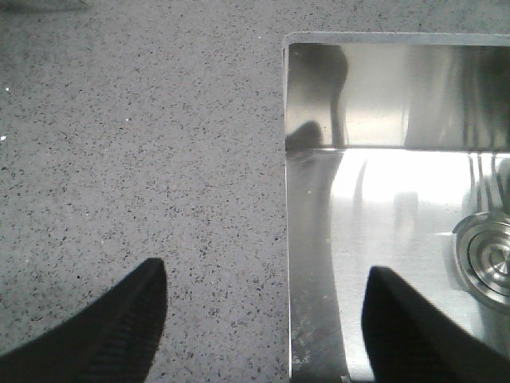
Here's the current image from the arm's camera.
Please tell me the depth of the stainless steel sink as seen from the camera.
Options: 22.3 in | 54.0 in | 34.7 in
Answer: 22.3 in
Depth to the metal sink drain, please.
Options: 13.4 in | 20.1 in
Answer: 20.1 in
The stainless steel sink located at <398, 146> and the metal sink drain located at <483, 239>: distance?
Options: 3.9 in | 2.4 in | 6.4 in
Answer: 6.4 in
